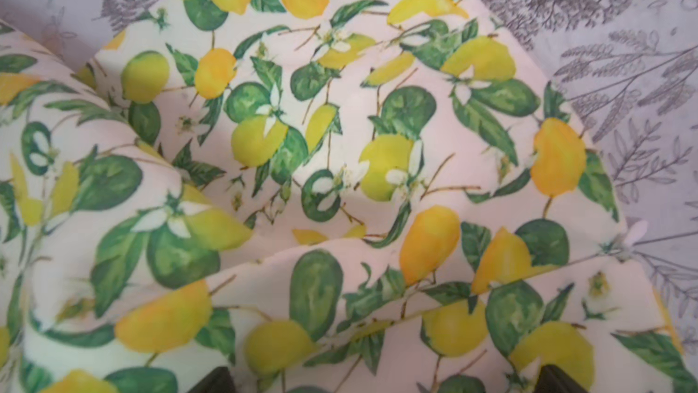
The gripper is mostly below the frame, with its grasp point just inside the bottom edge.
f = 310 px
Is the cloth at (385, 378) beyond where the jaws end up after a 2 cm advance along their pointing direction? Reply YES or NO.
NO
